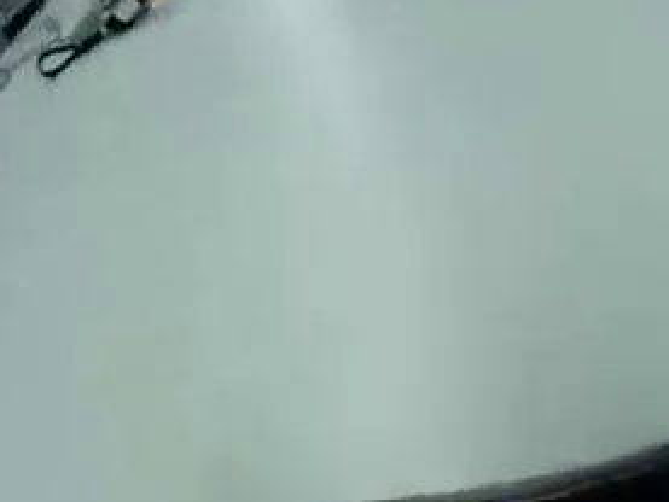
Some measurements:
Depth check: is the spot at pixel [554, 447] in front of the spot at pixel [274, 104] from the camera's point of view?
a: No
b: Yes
b
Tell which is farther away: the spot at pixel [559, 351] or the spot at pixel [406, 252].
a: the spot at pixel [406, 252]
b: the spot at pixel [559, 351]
a
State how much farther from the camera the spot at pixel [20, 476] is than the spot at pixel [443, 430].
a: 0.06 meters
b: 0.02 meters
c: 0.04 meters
c
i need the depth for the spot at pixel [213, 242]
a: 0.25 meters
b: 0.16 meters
a
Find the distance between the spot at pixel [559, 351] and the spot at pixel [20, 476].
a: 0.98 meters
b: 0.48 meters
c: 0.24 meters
c
